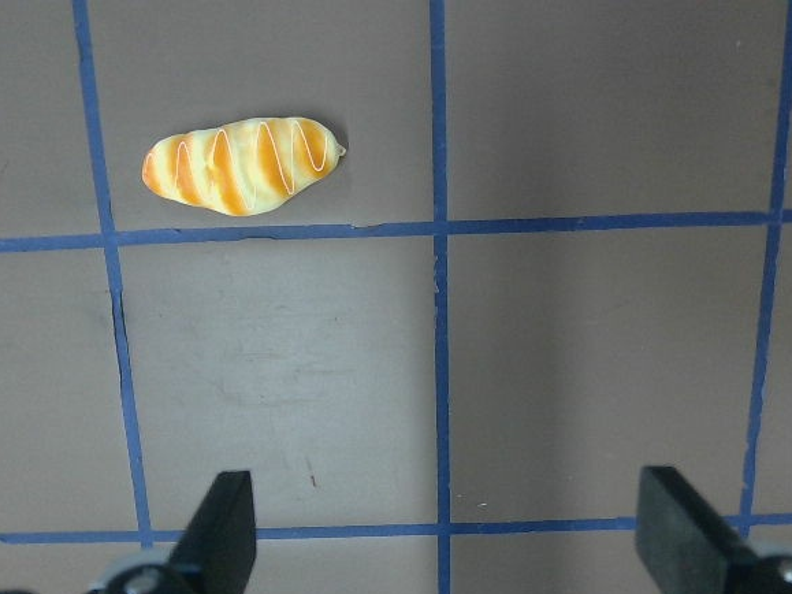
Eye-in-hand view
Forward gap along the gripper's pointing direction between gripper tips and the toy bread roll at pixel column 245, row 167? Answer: 27.8 centimeters.
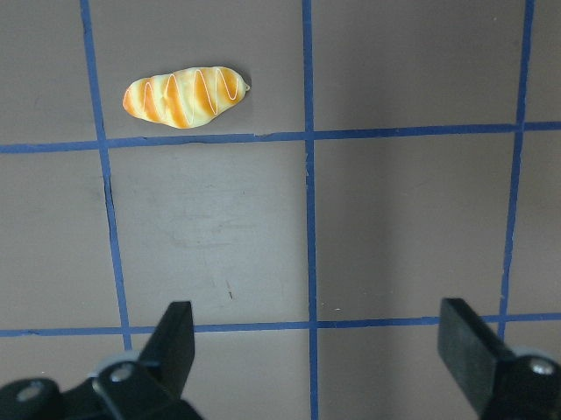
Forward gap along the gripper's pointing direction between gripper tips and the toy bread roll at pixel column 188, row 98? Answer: 29.4 centimeters.
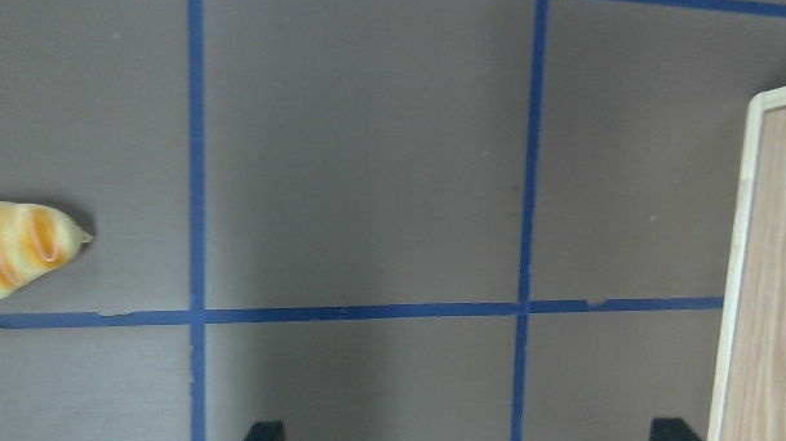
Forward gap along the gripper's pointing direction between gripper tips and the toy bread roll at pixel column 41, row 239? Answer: 19.5 centimeters.
